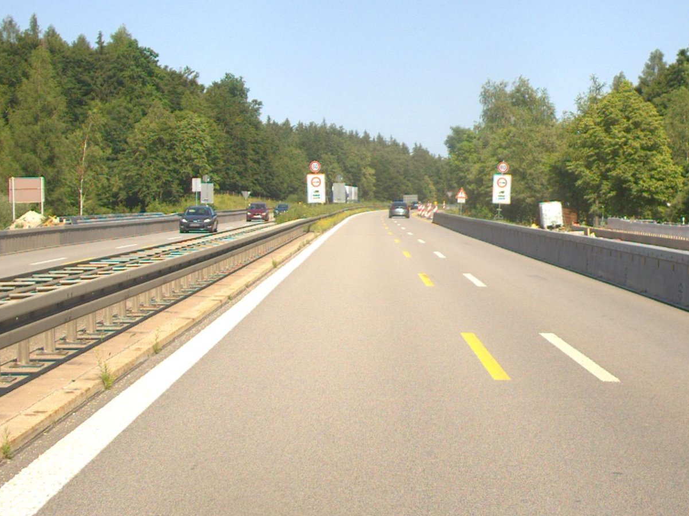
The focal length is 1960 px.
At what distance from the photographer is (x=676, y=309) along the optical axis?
2645cm

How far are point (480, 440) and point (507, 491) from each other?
2.00m

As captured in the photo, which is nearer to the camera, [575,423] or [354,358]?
[575,423]

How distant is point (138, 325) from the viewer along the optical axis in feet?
69.4

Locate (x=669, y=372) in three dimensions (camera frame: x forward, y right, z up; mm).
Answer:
(17010, 2829, -991)

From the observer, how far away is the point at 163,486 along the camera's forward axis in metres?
10.0

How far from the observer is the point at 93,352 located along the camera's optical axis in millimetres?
17411

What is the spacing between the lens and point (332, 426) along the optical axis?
1276 cm

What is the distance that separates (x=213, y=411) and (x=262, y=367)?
362 centimetres

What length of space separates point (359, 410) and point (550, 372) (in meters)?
3.47

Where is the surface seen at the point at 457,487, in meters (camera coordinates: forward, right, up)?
(10.16, 0.58, -1.18)

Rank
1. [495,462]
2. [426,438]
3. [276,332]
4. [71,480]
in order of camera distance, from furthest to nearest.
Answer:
1. [276,332]
2. [426,438]
3. [495,462]
4. [71,480]

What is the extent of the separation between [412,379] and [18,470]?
5950 millimetres

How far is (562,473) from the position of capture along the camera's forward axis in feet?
35.3

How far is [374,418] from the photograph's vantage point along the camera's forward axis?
1327 centimetres

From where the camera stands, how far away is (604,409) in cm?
1389

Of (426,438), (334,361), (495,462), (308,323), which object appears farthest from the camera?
(308,323)

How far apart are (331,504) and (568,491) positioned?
4.15 ft

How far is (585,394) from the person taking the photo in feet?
49.1

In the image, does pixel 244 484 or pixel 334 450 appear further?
pixel 334 450

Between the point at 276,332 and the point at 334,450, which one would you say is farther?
the point at 276,332

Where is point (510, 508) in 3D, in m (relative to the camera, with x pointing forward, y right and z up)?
(9.49, 0.80, -1.20)

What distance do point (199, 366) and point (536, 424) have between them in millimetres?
4705
